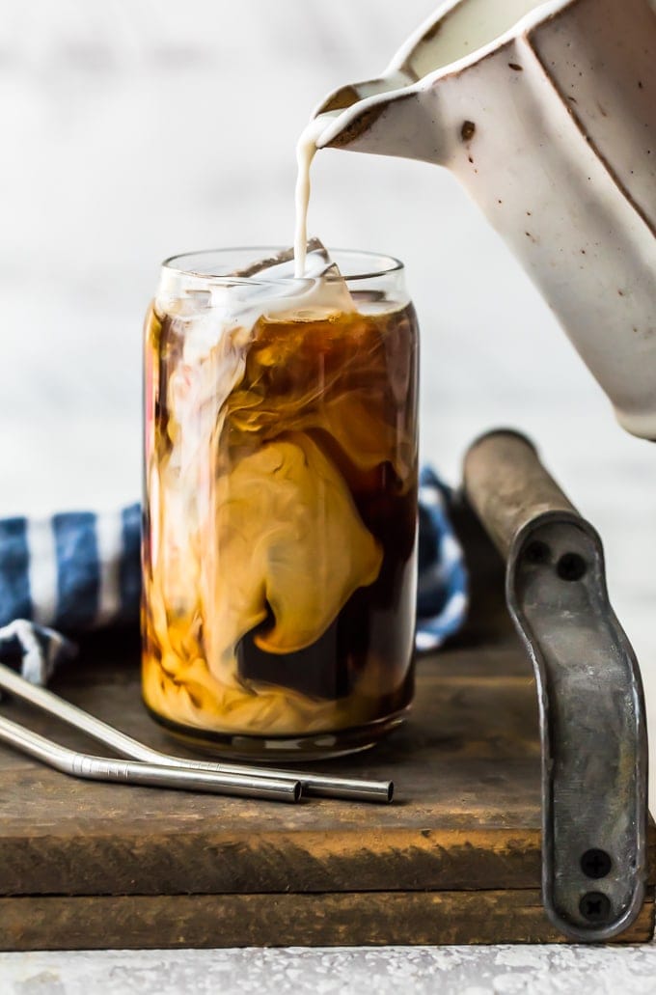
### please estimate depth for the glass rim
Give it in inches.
23.4

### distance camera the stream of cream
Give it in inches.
21.8

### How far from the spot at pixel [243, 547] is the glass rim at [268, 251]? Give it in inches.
3.8

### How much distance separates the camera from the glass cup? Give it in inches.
21.4

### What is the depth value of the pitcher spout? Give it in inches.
20.9

